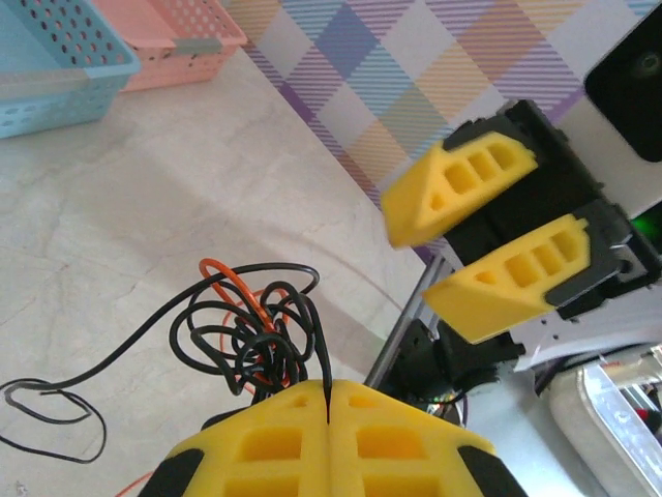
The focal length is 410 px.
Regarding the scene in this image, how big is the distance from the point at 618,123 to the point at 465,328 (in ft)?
0.294

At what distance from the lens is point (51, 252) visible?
32.5cm

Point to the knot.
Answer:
(253,326)

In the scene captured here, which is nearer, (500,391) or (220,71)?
(220,71)

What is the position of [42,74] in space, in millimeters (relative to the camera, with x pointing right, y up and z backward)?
(-215, 134, -306)

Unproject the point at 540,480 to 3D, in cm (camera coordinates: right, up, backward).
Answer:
(32.2, -34.5, -60.0)

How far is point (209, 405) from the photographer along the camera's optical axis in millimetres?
343

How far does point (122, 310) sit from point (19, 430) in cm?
10.7

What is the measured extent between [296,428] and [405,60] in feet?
2.300

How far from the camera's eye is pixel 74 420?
10.89 inches

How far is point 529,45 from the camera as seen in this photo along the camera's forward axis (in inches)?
23.04

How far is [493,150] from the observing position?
0.498ft

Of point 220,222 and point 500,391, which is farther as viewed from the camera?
point 500,391

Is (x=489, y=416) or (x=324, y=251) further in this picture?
(x=489, y=416)

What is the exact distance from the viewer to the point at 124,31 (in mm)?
517

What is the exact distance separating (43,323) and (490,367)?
15.75 inches

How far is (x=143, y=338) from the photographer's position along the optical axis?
337mm

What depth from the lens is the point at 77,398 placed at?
0.285 m
